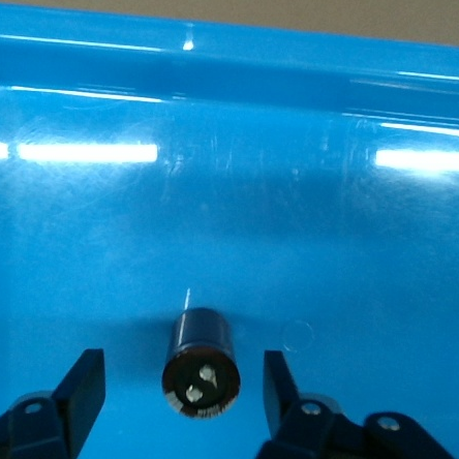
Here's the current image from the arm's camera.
Input: With the gripper camera view in mind, would the capacitor be wider than 0.04 m? (yes/no)
Output: no
Input: Which horizontal direction should the blue tray @ 93,175 be moved so that it is in the centre of the image, not off to one side?
Output: right
Input: To bring the blue tray @ 93,175 to the capacitor, is the motion to the right or to the left in the image?
Output: right
Input: Take the blue tray @ 93,175 as the reference point: in the frame, is the capacitor up or down from it?
Output: down
